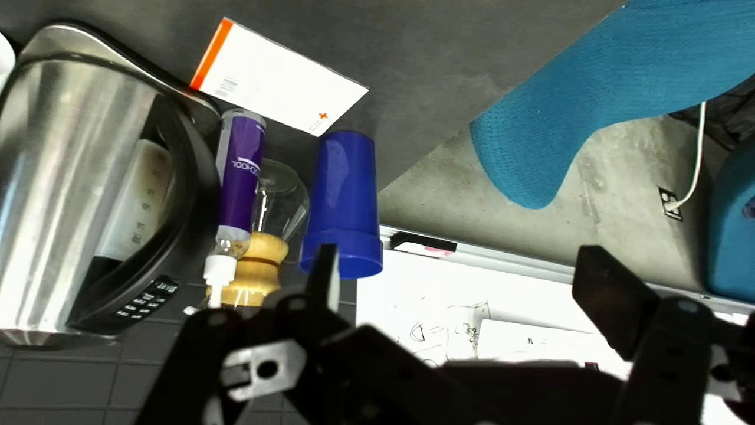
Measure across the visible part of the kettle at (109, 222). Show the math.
Physical span: about 24.3 cm
Opposite edges: (109, 41), (109, 340)
Span in pixels = 340 - 41 = 299 px
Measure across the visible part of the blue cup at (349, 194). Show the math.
Physical span: about 15.8 cm
Opposite edges: (340, 273), (357, 133)
Span in pixels = sqrt((357 - 340)^2 + (273 - 133)^2) = 141 px
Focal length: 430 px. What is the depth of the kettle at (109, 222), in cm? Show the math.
Distance = focal length * physical span / span in pixels = 430 * 24.3 / 299 = 34.9 cm
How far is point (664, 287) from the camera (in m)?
1.298
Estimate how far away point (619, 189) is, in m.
1.394
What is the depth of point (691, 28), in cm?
89.4
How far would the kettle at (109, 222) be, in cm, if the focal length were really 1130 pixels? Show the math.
Distance = focal length * physical span / span in pixels = 1130 * 24.3 / 299 = 91.8 cm
